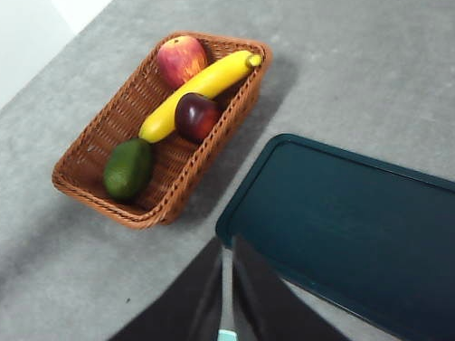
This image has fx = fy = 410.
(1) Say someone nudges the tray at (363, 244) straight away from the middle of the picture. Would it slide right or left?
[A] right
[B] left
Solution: A
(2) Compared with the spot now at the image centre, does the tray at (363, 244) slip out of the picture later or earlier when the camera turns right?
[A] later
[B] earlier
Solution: A
